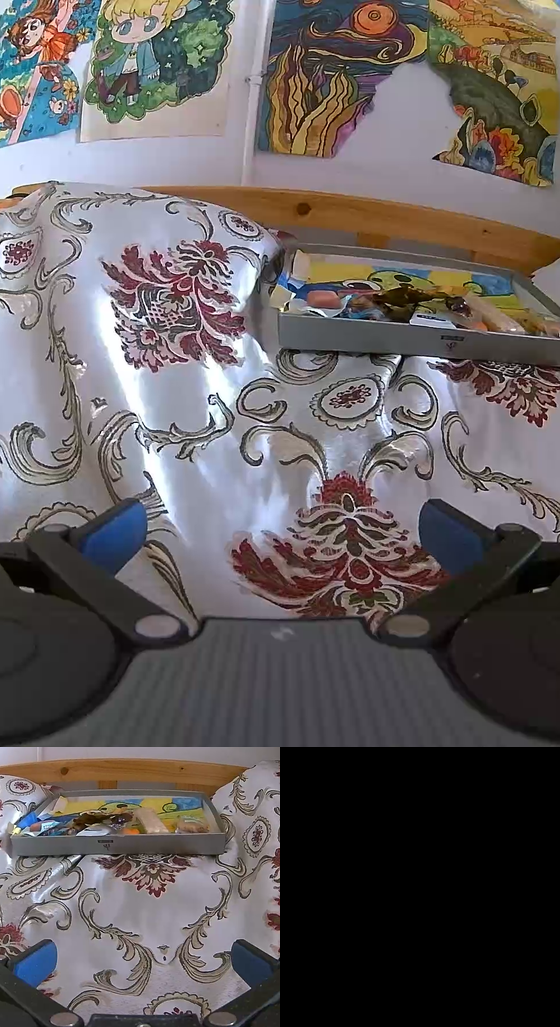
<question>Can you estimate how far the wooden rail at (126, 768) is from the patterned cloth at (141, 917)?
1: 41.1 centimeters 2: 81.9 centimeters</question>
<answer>1</answer>
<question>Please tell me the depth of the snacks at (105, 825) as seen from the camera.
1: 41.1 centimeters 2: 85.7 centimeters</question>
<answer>1</answer>
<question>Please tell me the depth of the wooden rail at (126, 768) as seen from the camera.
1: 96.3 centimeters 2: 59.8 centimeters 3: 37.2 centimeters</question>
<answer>2</answer>
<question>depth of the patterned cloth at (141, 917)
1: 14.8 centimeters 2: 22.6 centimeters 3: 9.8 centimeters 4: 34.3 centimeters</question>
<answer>4</answer>
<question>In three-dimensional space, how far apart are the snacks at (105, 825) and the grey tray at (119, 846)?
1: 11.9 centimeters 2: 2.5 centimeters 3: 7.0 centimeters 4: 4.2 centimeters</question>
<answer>4</answer>
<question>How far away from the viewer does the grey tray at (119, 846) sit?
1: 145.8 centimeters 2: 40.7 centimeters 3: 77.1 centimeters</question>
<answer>2</answer>
